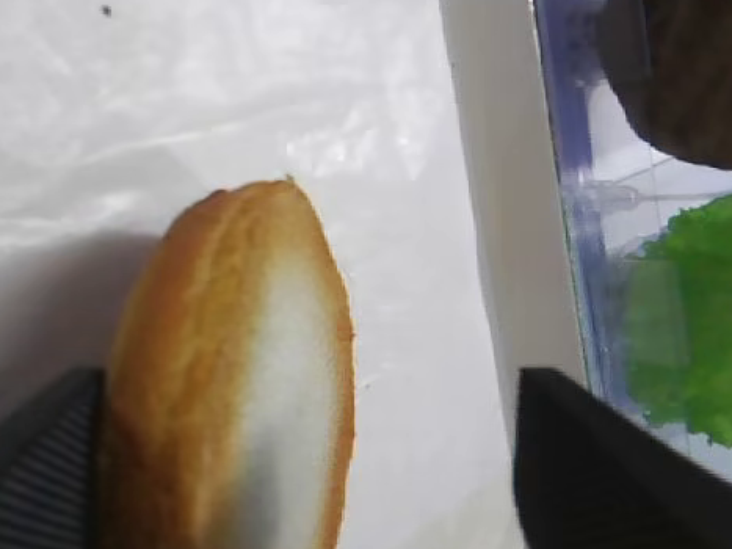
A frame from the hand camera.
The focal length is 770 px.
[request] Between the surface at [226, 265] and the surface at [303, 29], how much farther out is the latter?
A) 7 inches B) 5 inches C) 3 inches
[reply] C
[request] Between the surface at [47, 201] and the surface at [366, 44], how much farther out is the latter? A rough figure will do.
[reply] 2 inches
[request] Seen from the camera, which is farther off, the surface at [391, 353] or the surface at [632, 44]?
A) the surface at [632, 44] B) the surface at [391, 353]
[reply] A
